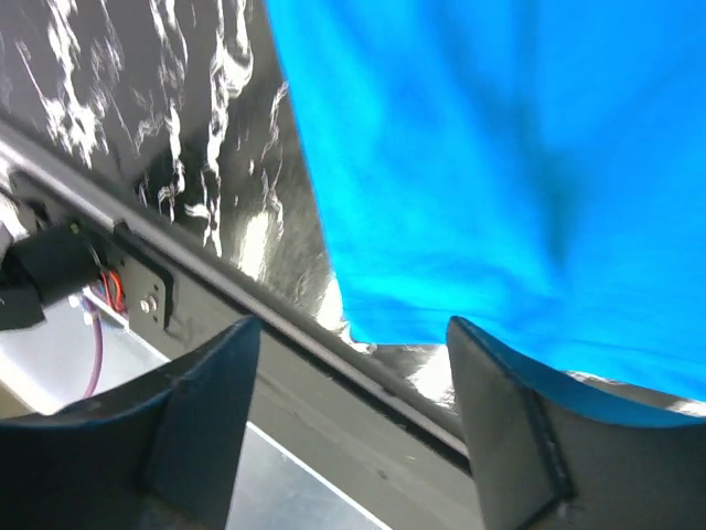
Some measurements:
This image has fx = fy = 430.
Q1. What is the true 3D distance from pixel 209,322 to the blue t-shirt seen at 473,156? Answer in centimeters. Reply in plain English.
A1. About 26cm apart.

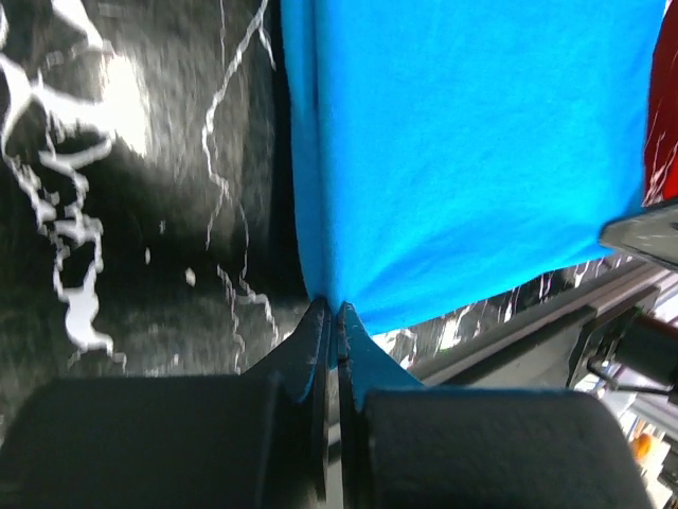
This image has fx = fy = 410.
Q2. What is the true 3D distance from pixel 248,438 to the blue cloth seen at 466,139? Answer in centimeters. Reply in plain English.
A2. About 16cm apart.

